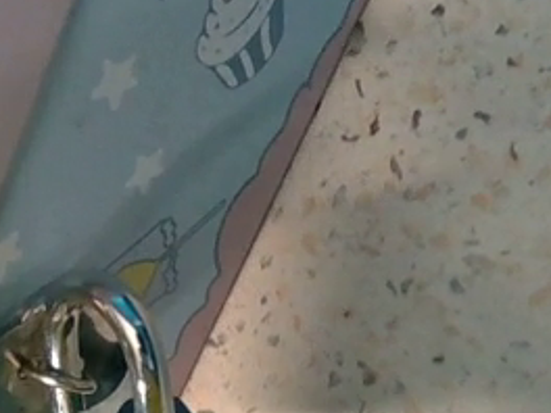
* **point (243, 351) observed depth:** 0.136 m
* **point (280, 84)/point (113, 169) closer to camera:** Point (113, 169)
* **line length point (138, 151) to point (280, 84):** 0.029 m
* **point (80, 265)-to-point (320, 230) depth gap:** 0.033 m
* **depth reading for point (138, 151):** 0.099 m
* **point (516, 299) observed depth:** 0.116 m
